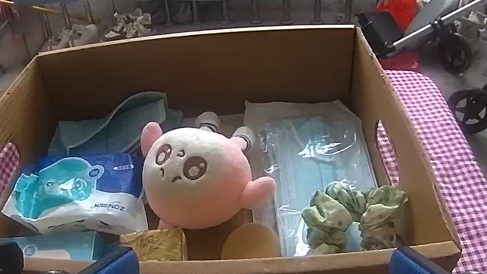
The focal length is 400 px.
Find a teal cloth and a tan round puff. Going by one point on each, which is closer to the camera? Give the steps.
Teal cloth: at (111, 127), depth ≈ 39.4 cm
Tan round puff: at (250, 243), depth ≈ 30.4 cm
Comparison: 30.4 < 39.4
Closer to the camera: tan round puff
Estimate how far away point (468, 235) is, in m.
0.319
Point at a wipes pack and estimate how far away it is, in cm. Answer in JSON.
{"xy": [79, 201], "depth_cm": 30.7}
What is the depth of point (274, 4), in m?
1.677
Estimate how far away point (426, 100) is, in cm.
47.2
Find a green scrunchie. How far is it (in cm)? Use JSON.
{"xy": [350, 214], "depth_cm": 27.7}
